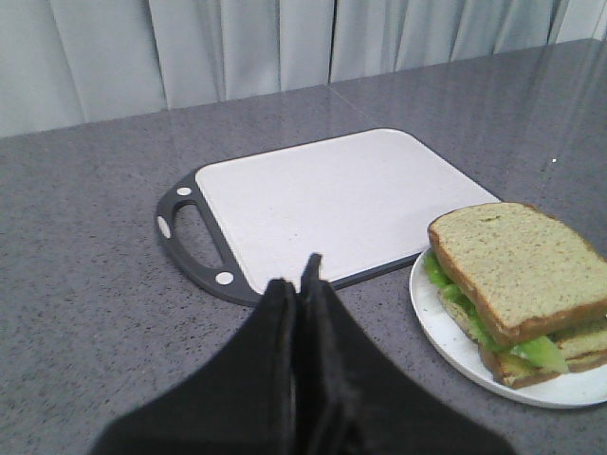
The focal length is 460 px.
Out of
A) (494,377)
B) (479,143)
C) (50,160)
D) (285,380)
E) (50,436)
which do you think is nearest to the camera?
(285,380)

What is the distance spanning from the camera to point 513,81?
83.0 cm

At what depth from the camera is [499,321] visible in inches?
12.44

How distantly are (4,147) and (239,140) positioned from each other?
302 millimetres

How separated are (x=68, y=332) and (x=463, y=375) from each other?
0.310 metres

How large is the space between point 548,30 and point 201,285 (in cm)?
94.4

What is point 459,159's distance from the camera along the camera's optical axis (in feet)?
1.997

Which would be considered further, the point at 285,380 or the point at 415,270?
the point at 415,270

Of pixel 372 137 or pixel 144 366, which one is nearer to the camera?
pixel 144 366

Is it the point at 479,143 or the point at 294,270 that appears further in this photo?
the point at 479,143

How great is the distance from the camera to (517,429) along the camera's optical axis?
0.316m

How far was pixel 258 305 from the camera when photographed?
0.348 ft

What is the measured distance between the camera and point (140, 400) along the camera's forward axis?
1.086ft

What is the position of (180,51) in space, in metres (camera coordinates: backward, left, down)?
(-0.665, 0.176, -0.220)

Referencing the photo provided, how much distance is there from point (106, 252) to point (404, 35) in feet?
2.052

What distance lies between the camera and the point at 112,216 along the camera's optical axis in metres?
0.497

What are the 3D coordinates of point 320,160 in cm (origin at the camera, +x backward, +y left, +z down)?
(-58.7, -2.0, -5.8)

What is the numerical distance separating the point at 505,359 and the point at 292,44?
22.46 inches

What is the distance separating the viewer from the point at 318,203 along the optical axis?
1.685 feet

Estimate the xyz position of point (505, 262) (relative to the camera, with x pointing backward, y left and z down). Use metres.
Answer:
(-0.361, -0.155, 0.043)

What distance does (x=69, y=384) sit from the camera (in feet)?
1.113

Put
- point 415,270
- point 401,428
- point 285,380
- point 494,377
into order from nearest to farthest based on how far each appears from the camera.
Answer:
point 401,428 → point 285,380 → point 494,377 → point 415,270

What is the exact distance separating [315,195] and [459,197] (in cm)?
16.3
